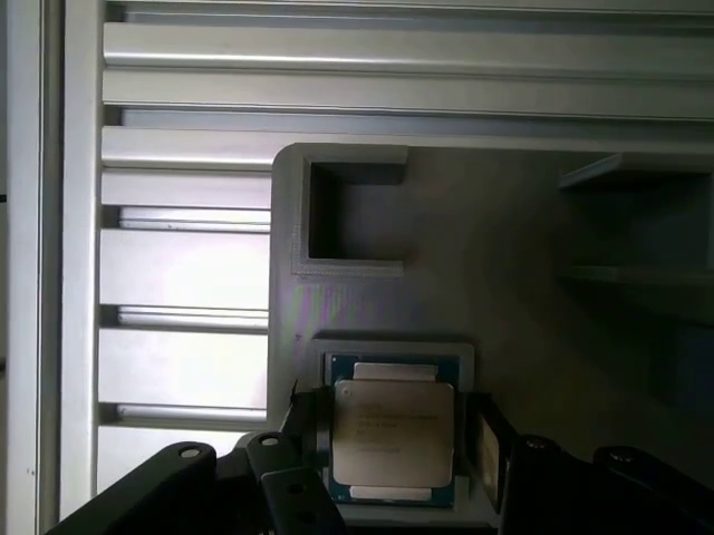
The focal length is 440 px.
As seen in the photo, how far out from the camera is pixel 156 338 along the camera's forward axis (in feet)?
0.572

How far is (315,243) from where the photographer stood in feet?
0.451

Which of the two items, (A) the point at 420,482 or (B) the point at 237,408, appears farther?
(B) the point at 237,408

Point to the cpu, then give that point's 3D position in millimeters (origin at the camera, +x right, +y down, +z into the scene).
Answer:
(393, 428), at (12, 55, 154)

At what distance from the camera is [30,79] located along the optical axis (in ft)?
0.557

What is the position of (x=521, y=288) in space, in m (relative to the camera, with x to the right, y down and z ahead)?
(0.061, 0.006, 0.164)

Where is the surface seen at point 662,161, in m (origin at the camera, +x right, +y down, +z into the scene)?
(0.089, -0.033, 0.128)

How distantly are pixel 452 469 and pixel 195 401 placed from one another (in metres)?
0.102

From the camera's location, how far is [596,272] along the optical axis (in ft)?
0.460

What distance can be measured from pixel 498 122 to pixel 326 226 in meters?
0.078

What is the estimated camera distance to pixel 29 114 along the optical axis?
17.0 cm

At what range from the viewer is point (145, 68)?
17.0cm

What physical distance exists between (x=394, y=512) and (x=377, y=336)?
2.50 inches

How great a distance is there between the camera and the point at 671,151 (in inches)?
6.62

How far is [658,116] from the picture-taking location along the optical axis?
16.7cm

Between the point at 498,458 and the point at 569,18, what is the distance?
0.161 metres
